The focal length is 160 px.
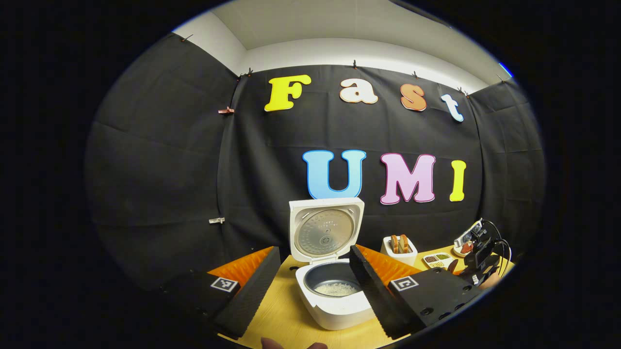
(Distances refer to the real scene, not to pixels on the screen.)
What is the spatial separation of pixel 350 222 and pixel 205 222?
0.723m

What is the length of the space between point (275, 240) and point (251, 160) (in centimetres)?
53.0

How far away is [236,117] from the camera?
2.821 feet

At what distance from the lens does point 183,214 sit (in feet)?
1.748

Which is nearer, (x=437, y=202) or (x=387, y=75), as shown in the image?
(x=437, y=202)

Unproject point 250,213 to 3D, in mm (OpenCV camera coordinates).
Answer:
(-345, 239, 806)

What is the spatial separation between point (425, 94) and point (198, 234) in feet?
5.640

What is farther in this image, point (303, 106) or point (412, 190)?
point (303, 106)

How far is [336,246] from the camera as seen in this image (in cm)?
47.5

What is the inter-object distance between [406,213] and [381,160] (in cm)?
36.3

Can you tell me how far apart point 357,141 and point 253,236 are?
83.4 centimetres

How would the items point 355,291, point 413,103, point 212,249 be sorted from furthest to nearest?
point 413,103 > point 212,249 > point 355,291

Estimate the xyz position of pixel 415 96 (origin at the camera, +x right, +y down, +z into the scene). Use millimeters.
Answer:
(691, -605, 725)

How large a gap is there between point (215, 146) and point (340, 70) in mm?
984

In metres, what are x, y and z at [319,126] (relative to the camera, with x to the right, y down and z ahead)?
(0.048, -0.305, 0.798)

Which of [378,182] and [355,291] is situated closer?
[355,291]

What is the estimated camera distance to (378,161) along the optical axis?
0.753 m

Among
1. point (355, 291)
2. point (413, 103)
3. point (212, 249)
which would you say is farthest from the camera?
point (413, 103)

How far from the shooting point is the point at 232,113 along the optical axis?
850mm

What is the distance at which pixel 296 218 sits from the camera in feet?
1.321

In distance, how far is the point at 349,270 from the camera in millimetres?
427

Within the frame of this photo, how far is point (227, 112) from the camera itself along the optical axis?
824mm

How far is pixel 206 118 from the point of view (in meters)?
0.679
